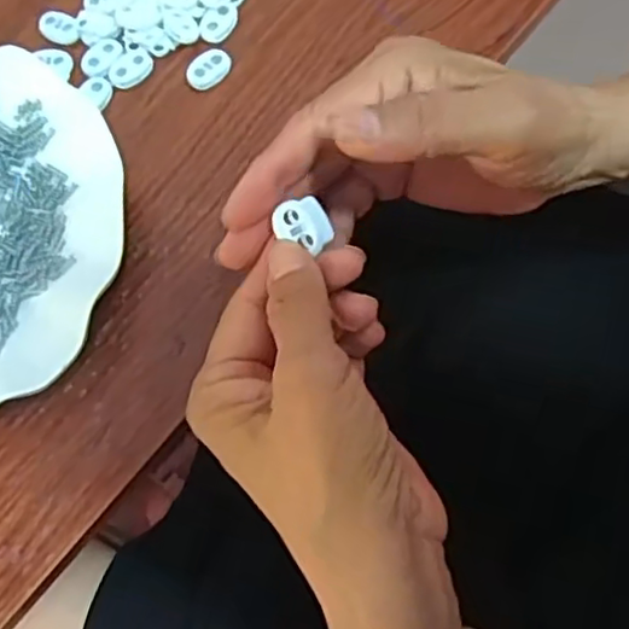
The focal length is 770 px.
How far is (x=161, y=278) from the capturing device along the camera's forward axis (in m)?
0.334

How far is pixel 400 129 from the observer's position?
0.256 metres

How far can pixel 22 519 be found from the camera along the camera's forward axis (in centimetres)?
29.6

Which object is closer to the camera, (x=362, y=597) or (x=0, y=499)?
(x=362, y=597)

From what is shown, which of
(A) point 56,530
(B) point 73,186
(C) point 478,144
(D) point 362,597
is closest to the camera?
(D) point 362,597

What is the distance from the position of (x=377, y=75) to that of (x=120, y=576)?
0.890 feet

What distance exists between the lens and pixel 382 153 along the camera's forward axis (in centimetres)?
25.5

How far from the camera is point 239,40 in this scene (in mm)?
372

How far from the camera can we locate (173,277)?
334 mm

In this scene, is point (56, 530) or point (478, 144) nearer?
point (478, 144)

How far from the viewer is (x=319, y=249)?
281 millimetres

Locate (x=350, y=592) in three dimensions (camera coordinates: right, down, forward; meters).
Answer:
(0.010, 0.082, 0.227)

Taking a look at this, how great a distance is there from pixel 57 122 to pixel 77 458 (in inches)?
5.90

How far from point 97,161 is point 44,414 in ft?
0.367

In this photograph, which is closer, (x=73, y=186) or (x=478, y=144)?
(x=478, y=144)

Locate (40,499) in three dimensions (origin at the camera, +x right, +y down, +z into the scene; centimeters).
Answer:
(-11.1, 7.4, 30.0)

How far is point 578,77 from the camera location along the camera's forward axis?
41.74 inches

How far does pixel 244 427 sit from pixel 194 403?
0.073ft

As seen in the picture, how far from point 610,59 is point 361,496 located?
977 millimetres

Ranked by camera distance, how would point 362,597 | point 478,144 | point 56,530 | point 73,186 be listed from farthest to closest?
1. point 73,186
2. point 56,530
3. point 478,144
4. point 362,597

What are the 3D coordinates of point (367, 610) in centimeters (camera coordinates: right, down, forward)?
(1.5, 8.6, 22.5)

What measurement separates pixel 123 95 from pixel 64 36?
0.155ft

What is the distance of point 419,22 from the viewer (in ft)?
1.236
